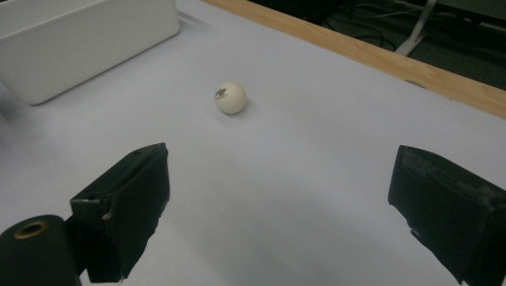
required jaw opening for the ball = 4 cm.
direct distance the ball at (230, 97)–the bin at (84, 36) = 22 cm.
